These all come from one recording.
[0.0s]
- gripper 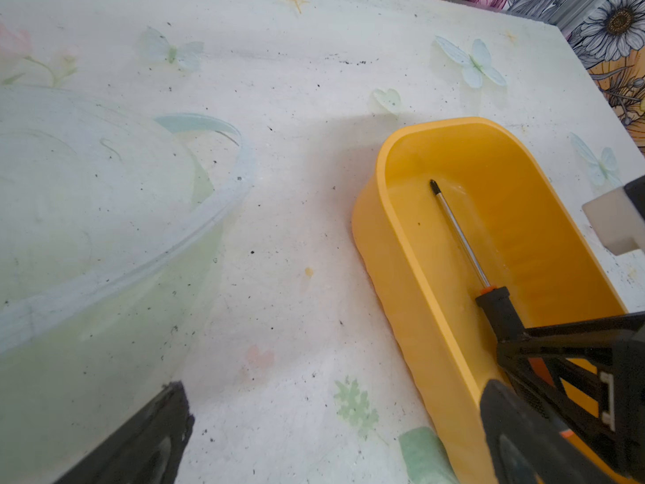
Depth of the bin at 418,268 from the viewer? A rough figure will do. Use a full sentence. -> In this image, the depth of the bin at 418,268 is roughly 16 centimetres.
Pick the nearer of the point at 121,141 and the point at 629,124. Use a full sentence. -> In the comparison between the point at 121,141 and the point at 629,124, the closer to the camera is the point at 121,141.
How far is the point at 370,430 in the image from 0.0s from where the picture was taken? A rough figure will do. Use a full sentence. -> The camera depth at the point at 370,430 in the image from 0.0s is 19 centimetres.
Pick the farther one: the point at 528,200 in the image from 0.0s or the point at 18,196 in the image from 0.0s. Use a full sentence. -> Between the point at 528,200 in the image from 0.0s and the point at 18,196 in the image from 0.0s, the object deeper in the scene is the point at 528,200 in the image from 0.0s.
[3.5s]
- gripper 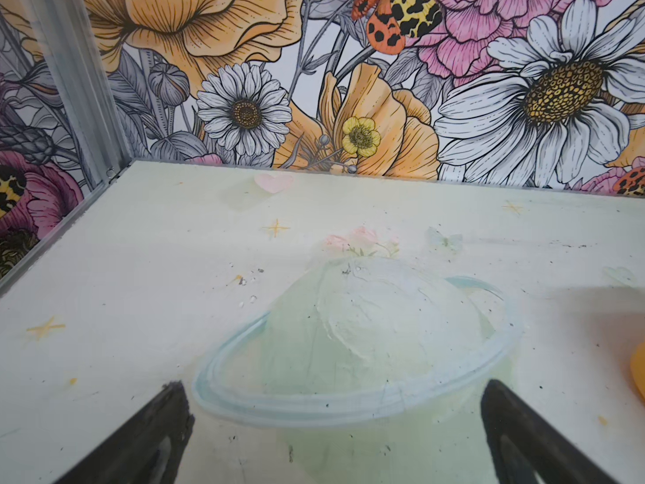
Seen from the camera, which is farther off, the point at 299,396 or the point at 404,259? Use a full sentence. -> Out of the point at 299,396 and the point at 404,259, the one further from the camera is the point at 404,259.
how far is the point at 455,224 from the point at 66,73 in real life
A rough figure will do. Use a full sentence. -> The point at 455,224 lies at a distance from the point at 66,73 of about 50 centimetres.
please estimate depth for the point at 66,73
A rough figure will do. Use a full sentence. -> The point at 66,73 has a depth from the camera of 36 centimetres.
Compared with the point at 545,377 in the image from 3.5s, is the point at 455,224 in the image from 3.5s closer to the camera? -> no
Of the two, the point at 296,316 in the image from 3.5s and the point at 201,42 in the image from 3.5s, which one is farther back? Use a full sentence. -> As for the point at 296,316 in the image from 3.5s and the point at 201,42 in the image from 3.5s, the farther away is the point at 201,42 in the image from 3.5s.
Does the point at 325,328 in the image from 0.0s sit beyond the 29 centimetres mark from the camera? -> no
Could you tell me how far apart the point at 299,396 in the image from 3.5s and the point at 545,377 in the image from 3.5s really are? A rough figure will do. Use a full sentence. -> The vector from the point at 299,396 in the image from 3.5s to the point at 545,377 in the image from 3.5s has a length of 19 centimetres.
